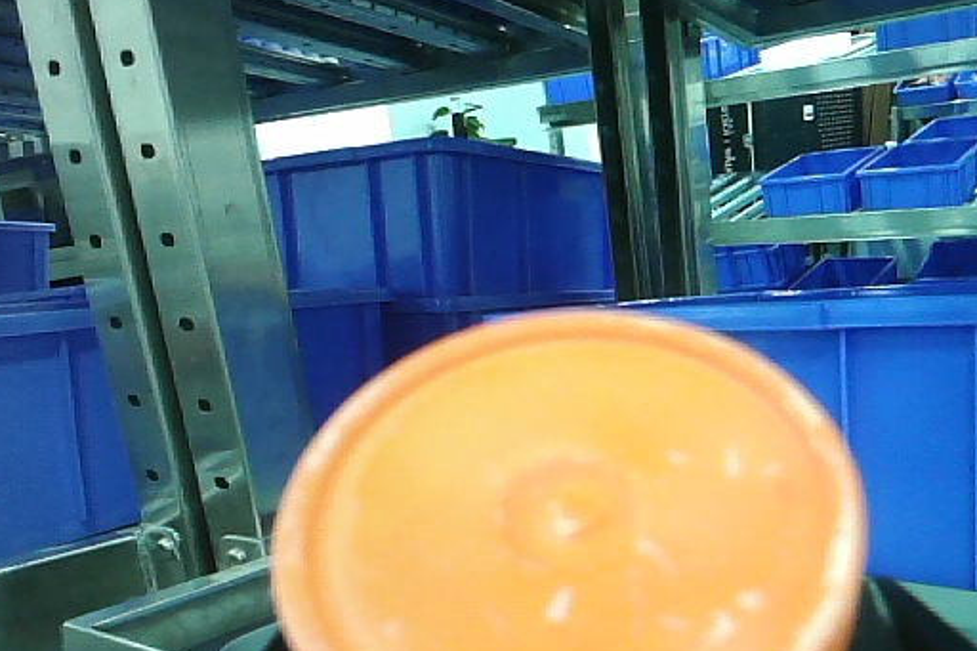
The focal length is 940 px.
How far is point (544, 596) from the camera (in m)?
0.08
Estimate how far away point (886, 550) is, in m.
0.52
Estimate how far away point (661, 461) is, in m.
0.09
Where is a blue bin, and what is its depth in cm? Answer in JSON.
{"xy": [930, 420], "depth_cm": 49.3}
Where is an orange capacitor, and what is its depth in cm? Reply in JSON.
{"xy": [569, 533], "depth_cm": 8.1}
